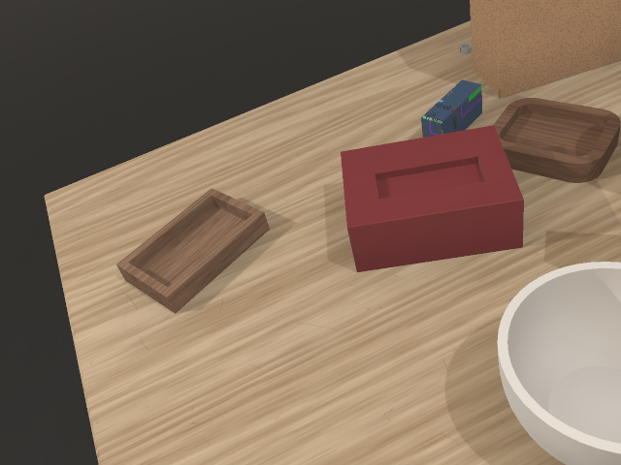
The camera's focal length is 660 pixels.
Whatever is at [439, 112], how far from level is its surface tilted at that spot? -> 0°
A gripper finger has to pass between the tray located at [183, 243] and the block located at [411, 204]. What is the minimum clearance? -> 5.7 centimetres
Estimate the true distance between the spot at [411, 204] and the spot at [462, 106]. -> 12.8 centimetres
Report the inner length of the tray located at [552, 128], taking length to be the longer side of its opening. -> 6.2 centimetres
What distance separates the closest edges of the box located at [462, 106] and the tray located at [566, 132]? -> 2.4 centimetres
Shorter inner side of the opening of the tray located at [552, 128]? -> 4.8 centimetres
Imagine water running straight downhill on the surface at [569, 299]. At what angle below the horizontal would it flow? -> 81°
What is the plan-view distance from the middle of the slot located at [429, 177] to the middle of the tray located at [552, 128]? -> 10.9 centimetres
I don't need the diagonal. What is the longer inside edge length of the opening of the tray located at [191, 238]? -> 7.7 centimetres
